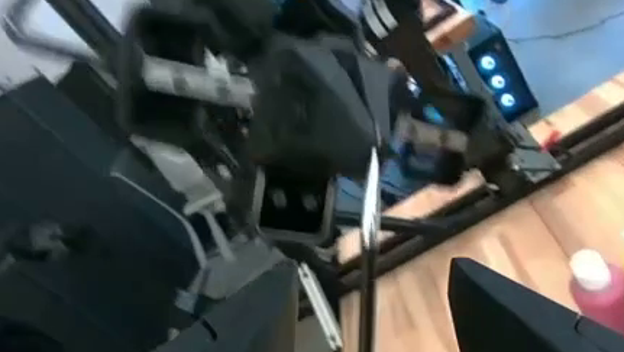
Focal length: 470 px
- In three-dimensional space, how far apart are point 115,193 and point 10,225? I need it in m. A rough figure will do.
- ~0.81 m
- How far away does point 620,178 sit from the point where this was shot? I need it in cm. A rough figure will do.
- ~66 cm
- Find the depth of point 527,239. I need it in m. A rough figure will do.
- ~0.69 m
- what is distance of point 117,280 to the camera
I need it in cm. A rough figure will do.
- ~290 cm
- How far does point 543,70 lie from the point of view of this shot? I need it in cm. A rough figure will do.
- ~267 cm
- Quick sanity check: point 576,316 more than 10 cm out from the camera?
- No
